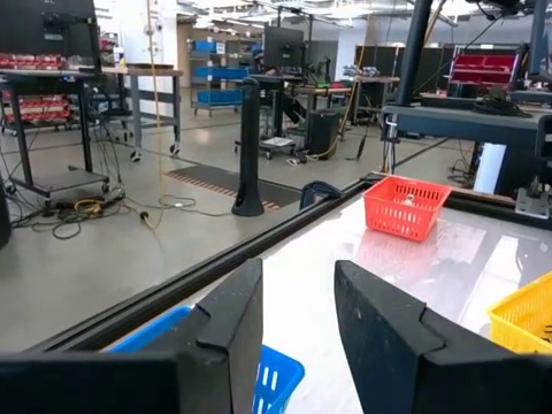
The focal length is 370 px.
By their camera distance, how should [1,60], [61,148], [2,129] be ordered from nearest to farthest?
[1,60] → [2,129] → [61,148]

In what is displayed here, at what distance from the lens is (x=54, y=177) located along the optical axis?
10.874 ft

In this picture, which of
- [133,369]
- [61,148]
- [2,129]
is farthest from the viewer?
[61,148]

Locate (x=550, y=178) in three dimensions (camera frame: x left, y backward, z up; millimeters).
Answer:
(-530, -728, 55)

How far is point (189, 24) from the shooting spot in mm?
4919

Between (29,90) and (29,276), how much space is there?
5.142ft

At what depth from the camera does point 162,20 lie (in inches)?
171.59

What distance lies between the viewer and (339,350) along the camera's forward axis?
33.0 cm

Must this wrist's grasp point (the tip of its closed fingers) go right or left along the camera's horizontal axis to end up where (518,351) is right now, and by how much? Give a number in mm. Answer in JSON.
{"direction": "right", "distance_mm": 181}

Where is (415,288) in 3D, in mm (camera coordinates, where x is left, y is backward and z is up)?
(-161, -433, -94)

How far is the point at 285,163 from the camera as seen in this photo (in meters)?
4.64

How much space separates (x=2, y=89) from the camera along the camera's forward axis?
2728 mm

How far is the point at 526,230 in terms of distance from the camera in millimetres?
630

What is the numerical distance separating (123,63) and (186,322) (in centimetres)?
453.9

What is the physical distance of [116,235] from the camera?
2547mm

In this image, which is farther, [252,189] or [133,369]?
[252,189]

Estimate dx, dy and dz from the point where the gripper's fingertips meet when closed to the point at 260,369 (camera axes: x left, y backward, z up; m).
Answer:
(0.018, -0.139, -0.089)

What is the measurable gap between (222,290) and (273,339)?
27.7cm

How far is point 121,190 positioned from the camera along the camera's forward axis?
130.77 inches

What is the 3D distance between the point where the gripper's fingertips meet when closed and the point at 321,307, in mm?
294

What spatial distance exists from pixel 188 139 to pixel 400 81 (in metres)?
4.51

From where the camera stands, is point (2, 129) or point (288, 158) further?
point (288, 158)

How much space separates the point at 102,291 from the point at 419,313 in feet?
6.88

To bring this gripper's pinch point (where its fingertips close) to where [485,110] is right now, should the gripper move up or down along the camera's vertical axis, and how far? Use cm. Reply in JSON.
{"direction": "up", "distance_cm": 30.3}

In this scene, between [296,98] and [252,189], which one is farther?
[296,98]

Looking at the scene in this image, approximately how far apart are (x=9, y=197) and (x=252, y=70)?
114.09 inches

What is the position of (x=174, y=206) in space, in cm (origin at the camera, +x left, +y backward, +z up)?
(86.8, -314.9, 0.5)
